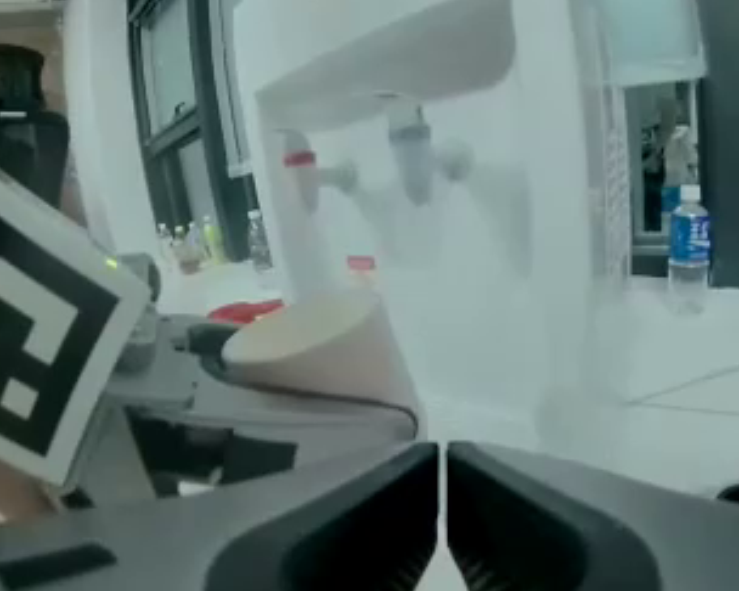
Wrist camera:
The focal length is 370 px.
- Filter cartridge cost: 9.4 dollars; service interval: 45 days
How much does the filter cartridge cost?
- The filter cartridge costs 9.4 dollars.
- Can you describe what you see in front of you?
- A white water dispenser with two taps is in front of me, and a pale cup is held in a grey gripper near it. A black-and-white square marker is on the left, and plastic bottles stand near the windows. The dark tips of another gripper are at the bottom of the view.
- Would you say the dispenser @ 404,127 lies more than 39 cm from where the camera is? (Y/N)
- N
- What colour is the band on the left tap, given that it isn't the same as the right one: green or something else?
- Red.
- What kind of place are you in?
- I'm in an indoor room with white walls and dark-framed windows.
